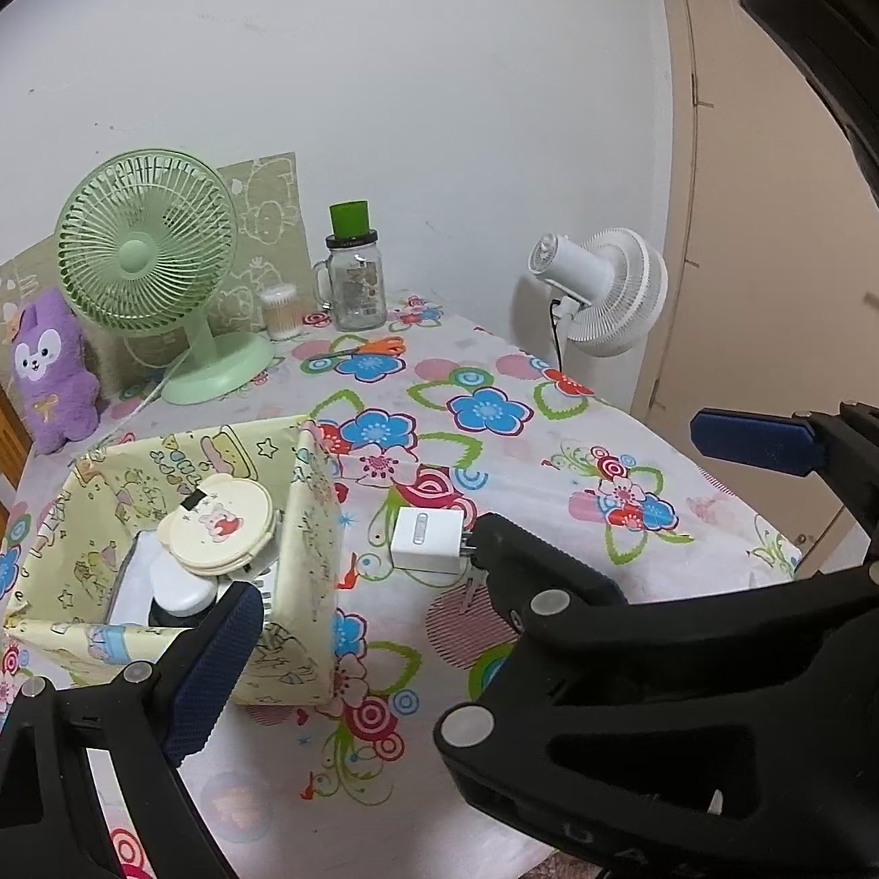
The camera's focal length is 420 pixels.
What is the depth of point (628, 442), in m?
0.362
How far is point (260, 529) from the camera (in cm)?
22.6
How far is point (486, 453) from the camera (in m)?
0.362
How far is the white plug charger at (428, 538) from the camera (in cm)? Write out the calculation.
True span ≈ 4.3 cm
Endpoints: (427, 572), (430, 509)
Span in the image = √((430 - 427)² + (572 - 509)²) = 63 px
Distance = focal length · true span / span in the image = 420 · 4.3 / 63 = 28.7 cm
